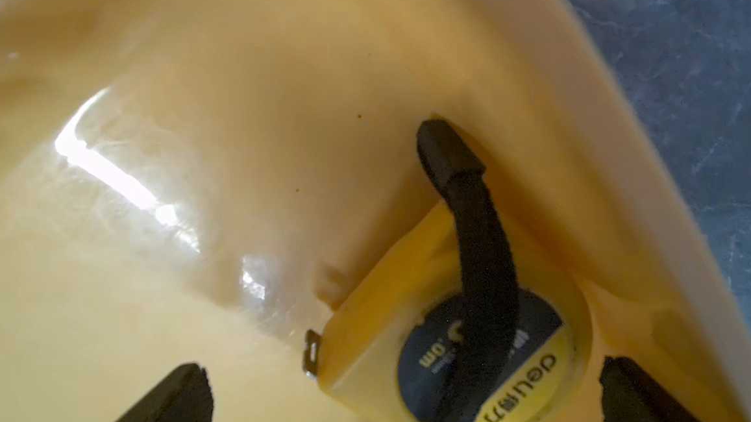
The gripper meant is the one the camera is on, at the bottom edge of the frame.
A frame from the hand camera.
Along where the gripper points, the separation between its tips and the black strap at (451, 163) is 0.02 m.
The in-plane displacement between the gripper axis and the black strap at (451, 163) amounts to 0.01 m to the right and 0.04 m up.
